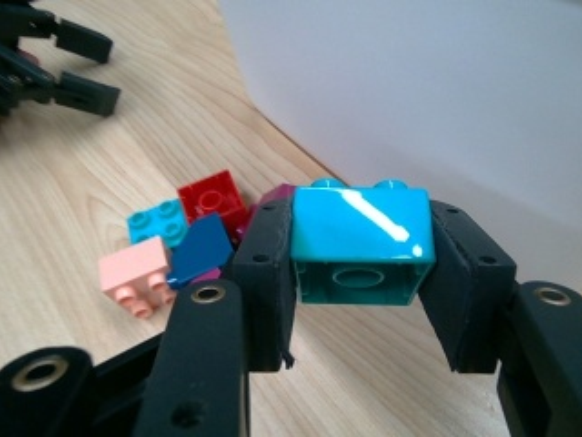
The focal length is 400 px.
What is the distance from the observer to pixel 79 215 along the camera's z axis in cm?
26.3

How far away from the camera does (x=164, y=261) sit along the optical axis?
19.4 centimetres

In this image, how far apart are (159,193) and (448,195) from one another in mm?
183

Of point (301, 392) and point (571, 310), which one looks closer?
point (571, 310)

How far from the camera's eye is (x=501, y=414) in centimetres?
15.8

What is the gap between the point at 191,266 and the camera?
0.623ft

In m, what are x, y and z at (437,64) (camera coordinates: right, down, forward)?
(0.046, -0.048, 0.119)

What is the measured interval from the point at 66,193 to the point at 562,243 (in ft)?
0.937

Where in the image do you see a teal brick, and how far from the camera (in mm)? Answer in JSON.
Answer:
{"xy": [361, 241], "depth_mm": 92}

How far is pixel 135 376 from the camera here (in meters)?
0.068

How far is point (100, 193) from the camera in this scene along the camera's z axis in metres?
0.271

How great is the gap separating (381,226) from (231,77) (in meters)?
0.271

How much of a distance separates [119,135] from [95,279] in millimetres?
121

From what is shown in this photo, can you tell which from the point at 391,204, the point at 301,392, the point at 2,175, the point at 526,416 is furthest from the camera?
the point at 2,175

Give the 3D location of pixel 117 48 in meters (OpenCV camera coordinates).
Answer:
(-0.160, -0.158, 0.379)

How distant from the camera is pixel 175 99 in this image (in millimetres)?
321

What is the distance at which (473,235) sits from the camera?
8.1cm
